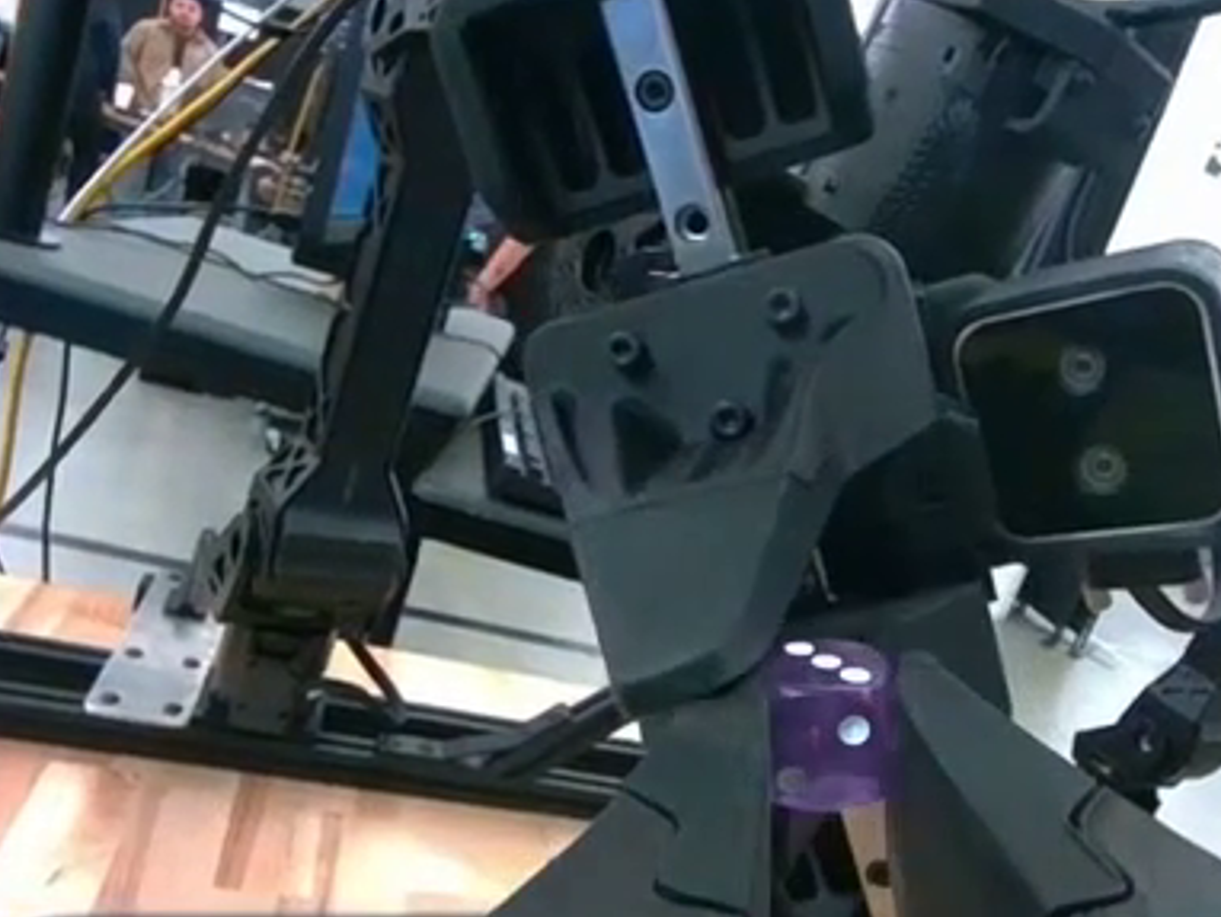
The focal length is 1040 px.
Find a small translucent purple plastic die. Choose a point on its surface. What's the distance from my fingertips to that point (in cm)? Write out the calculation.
Where the fingertips would meet: pixel (830, 699), depth ≈ 11.0 cm
Small translucent purple plastic die: pixel (829, 672), depth ≈ 10.0 cm
Forward = object depth - fingertip depth = 10.0 - 11.0 = -1.0 cm
Right of the fingertips ≈ -0.1 cm
Down from the fingertips ≈ -0.4 cm
Total distance = √(forward² + right² + down²) = √((-1.0)² + (-0.1)² + (-0.4)²) = 1.1 cm
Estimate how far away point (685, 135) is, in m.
0.157
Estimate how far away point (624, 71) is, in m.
0.156
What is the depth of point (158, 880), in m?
0.456
